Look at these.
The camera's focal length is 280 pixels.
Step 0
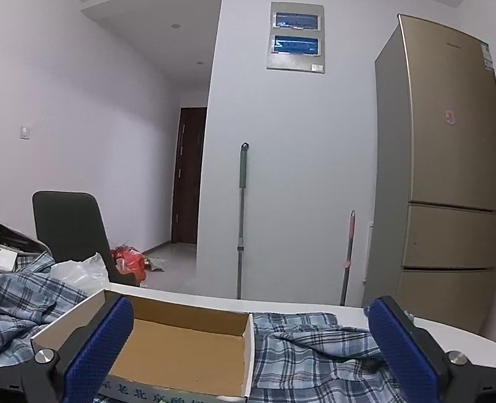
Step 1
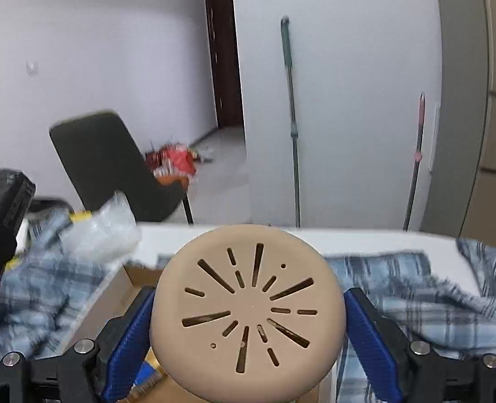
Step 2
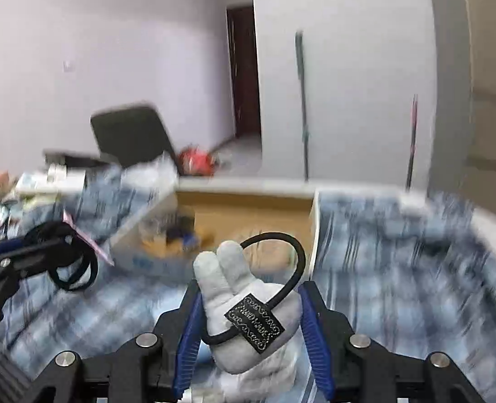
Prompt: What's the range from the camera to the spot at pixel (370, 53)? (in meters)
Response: 1.16 m

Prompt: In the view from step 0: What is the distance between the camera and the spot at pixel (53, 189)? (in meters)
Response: 1.80 m

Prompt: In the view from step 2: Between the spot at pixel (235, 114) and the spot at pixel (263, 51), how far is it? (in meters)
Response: 3.02 m

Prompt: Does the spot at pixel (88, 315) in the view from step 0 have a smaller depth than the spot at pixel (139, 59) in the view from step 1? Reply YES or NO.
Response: YES

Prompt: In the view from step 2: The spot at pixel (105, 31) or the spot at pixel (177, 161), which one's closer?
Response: the spot at pixel (177, 161)

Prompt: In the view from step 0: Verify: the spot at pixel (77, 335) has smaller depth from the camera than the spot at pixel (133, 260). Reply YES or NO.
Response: YES

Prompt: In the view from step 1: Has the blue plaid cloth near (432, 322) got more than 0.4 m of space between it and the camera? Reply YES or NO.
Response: NO

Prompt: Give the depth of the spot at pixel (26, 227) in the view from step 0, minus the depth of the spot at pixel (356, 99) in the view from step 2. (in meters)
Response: 0.23 m

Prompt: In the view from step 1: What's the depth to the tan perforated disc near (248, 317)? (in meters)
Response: 0.10 m

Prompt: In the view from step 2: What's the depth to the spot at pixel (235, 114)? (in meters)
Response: 4.30 m

